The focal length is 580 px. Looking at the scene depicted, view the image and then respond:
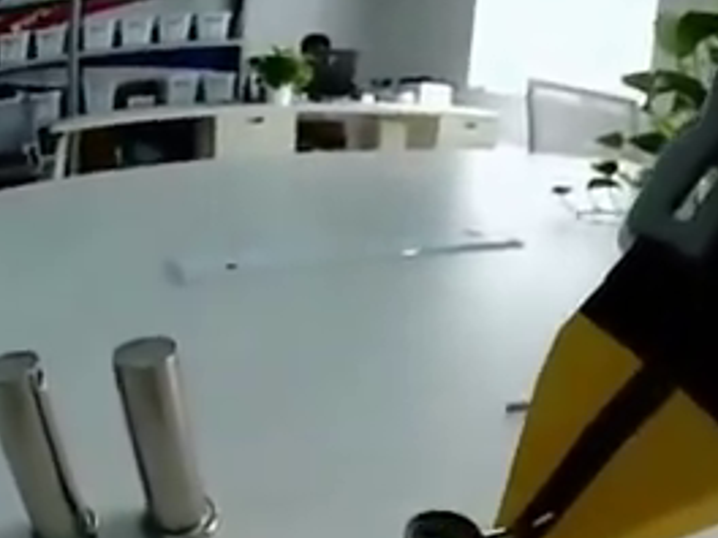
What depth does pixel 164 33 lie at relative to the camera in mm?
4598

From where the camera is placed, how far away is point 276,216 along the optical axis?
0.57 metres

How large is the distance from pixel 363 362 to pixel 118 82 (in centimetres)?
508.5

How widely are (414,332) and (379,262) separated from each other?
0.13 meters

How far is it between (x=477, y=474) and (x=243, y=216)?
426 mm

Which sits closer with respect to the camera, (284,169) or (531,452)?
(531,452)

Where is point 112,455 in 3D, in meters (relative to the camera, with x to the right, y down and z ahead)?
(-0.100, 0.070, 0.208)

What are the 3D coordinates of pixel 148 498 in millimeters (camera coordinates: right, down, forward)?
(-68, 69, 162)

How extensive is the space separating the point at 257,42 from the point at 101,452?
5333 millimetres

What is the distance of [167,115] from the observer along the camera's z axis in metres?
2.97

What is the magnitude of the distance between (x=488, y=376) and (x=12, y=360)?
0.704ft

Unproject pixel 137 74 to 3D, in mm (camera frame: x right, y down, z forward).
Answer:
(-1931, -1766, 4621)

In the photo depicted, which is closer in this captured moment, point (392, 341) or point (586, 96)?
point (392, 341)

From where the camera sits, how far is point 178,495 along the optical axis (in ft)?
0.53

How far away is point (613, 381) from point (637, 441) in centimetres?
1.3

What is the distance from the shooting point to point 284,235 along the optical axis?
512mm

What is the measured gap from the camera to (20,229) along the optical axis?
0.57 metres

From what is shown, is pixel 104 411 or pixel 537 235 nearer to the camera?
pixel 104 411

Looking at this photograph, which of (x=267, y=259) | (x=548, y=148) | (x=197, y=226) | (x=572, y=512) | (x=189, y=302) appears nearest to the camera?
(x=572, y=512)

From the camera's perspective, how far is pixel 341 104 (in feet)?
10.72

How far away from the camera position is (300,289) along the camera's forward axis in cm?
38.4

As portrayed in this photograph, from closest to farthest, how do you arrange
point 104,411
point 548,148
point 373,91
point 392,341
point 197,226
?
point 104,411, point 392,341, point 197,226, point 548,148, point 373,91

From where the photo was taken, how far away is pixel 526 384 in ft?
0.89
